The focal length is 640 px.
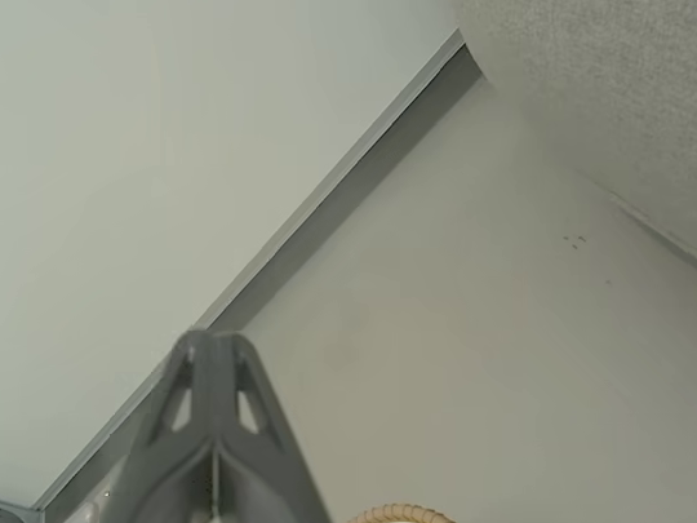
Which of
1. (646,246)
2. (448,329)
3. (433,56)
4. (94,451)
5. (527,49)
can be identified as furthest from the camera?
(94,451)

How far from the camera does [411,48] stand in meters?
0.726

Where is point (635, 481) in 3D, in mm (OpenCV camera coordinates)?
(198, 156, 495)

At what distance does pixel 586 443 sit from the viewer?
52.8cm

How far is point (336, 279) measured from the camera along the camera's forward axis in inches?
31.46

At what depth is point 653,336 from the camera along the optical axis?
537 millimetres

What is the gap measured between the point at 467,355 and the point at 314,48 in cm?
34.6

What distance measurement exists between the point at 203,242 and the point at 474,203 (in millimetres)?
303

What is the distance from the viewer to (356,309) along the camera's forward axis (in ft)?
2.476

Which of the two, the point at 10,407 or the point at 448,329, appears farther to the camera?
the point at 10,407

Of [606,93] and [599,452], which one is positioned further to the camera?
[599,452]

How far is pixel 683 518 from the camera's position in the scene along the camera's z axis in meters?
0.468

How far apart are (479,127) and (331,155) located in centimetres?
16.2

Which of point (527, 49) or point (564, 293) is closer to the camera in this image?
point (527, 49)

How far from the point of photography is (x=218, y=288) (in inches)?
31.47

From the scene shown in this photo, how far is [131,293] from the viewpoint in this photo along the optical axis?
2.474ft

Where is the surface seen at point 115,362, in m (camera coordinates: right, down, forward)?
(-0.306, 0.135, 0.801)

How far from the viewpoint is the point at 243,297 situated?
3.000ft

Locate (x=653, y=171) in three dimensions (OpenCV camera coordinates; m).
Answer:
(0.136, -0.041, 0.333)

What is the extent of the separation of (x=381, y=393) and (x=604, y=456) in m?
0.221

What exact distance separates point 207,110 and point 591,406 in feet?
1.474

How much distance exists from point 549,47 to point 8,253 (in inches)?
22.94

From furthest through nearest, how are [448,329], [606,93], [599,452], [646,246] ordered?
[448,329]
[646,246]
[599,452]
[606,93]
